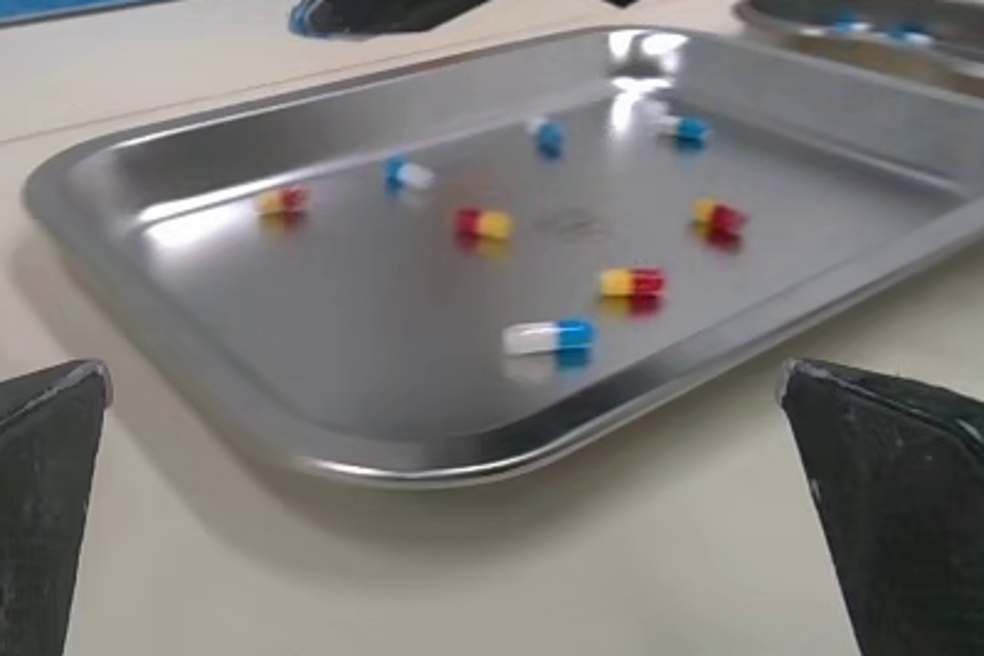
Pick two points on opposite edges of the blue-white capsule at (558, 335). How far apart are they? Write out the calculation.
Physical size ~ 2.3 cm
Edge pixels: (503, 341), (591, 333)
Size in pixels = sqrt((591 - 503)**2 + (341 - 333)**2) = 88 px
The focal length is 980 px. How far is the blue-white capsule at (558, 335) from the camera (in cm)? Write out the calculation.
Distance from the camera = focal length * physical size / size in pixels = 980 * 2.3 / 88 = 25.6 cm
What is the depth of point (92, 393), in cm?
9.7
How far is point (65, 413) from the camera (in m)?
0.089
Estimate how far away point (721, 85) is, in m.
0.410
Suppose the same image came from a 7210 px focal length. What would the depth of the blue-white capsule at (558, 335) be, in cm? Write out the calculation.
Distance from the camera = focal length * physical size / size in pixels = 7210 * 2.3 / 88 = 188.4 cm
